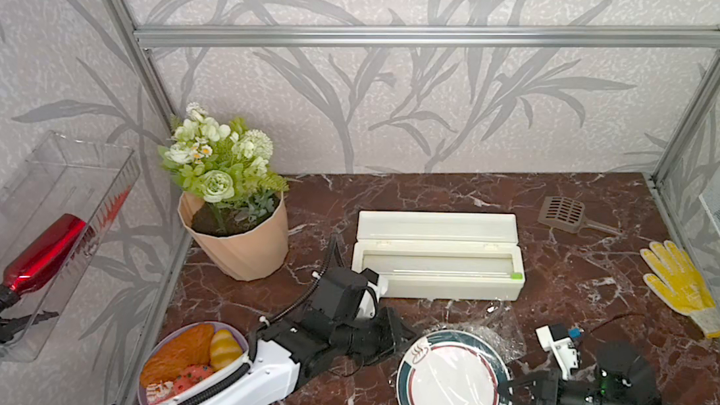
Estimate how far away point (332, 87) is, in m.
1.078
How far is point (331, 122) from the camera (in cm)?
115.5
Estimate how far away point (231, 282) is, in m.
1.033
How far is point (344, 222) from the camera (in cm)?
114.1
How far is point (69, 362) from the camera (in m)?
0.813
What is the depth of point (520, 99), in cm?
111.2
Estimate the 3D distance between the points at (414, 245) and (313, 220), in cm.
28.4
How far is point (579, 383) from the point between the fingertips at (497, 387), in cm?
12.7
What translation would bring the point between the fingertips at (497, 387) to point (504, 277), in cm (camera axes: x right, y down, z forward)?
4.9, -14.9, 19.3
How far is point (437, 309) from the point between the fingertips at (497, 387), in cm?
25.9
